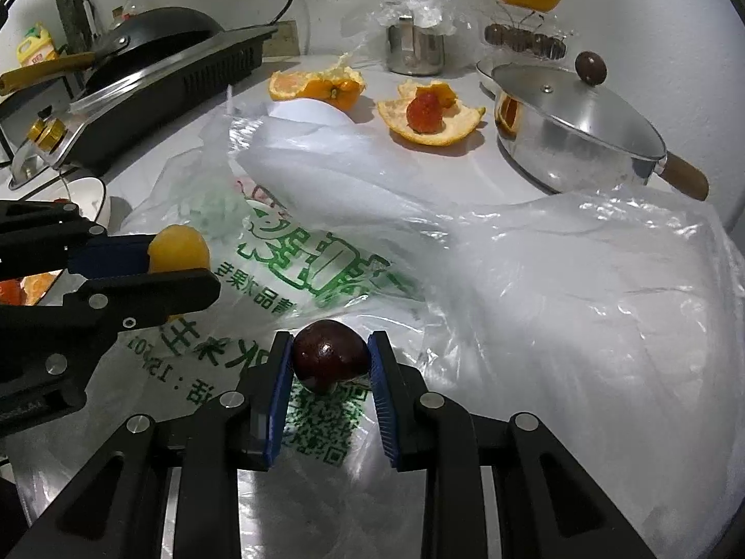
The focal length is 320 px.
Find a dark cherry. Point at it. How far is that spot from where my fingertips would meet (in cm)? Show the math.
Where the fingertips would meet: pixel (333, 344), depth ≈ 12.9 cm
Dark cherry: pixel (330, 355), depth ≈ 10.5 cm
Forward = object depth - fingertip depth = 10.5 - 12.9 = -2.4 cm
Right of the fingertips ≈ -0.1 cm
Down from the fingertips ≈ -0.3 cm
Total distance = √(forward² + right² + down²) = √((-2.4)² + (-0.1)² + (-0.3)²) = 2.4 cm
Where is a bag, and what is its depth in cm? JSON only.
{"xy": [314, 260], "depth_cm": 17.8}
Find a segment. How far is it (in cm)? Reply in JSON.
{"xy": [179, 248], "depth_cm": 10.8}
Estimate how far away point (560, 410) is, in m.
0.101
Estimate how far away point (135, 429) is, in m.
0.061
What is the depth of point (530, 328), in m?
0.127
